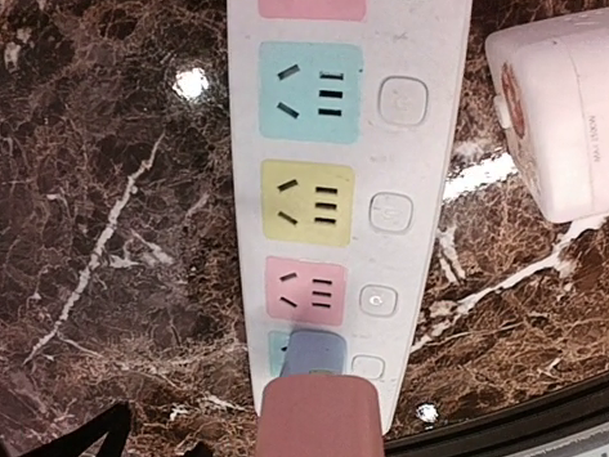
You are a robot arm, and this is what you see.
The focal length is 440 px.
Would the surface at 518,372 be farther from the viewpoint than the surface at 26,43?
yes
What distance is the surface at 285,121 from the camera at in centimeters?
~14.8cm
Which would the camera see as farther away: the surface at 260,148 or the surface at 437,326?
the surface at 437,326
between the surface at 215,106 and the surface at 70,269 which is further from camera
the surface at 70,269
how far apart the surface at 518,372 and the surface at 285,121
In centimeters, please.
~19.4cm
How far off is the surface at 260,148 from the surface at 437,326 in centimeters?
~13.3cm
